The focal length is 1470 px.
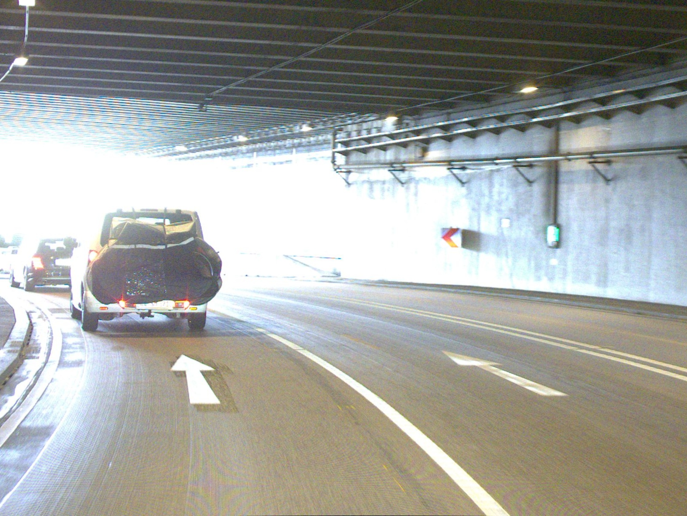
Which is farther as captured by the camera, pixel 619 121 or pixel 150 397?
pixel 619 121

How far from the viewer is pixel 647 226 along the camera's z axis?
97.8ft

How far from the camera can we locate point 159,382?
14904 mm

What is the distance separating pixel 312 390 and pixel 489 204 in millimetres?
24266

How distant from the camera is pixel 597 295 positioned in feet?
105

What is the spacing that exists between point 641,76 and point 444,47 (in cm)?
496

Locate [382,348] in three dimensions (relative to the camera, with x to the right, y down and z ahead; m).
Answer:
(0.50, 1.15, 19.00)

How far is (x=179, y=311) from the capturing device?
20.3m

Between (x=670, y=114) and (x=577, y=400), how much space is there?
16747 mm

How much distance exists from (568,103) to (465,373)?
19.0m

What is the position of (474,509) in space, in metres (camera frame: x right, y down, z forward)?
(0.73, 1.39, 8.17)

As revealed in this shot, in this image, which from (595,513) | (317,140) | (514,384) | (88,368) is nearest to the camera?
(595,513)

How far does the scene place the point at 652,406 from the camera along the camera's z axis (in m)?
12.8

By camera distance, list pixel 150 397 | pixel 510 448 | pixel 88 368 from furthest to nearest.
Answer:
1. pixel 88 368
2. pixel 150 397
3. pixel 510 448

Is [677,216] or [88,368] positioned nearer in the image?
[88,368]

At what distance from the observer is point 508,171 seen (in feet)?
121

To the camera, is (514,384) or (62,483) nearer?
(62,483)

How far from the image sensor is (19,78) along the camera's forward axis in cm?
3546

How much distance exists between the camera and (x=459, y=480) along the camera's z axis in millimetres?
9138

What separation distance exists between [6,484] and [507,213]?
94.0ft

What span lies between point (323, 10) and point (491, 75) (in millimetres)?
10276

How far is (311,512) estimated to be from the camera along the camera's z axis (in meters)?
8.07

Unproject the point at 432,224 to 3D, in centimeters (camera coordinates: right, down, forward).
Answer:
(250, -94, 4138)
